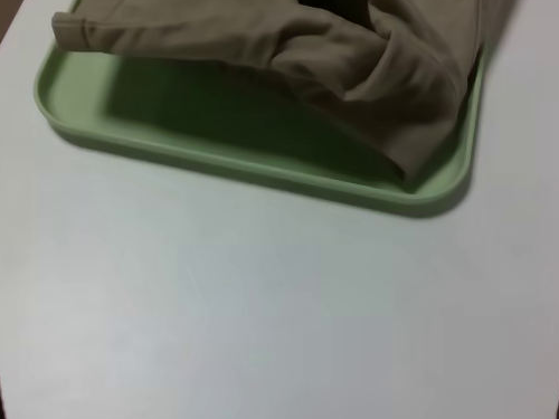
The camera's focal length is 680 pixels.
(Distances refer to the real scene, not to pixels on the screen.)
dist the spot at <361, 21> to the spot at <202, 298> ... 162 millimeters
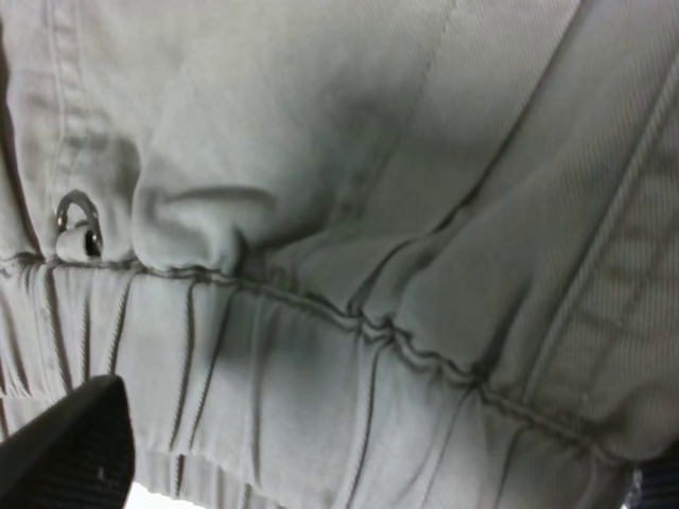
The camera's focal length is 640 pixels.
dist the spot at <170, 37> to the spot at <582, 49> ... 90 millimeters
